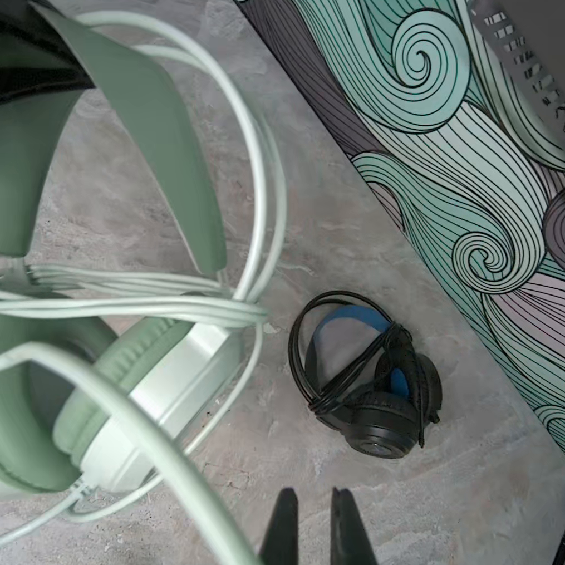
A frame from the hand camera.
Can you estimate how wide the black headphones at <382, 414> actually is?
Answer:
21.8cm.
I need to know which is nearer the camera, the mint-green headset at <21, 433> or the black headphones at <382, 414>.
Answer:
The mint-green headset.
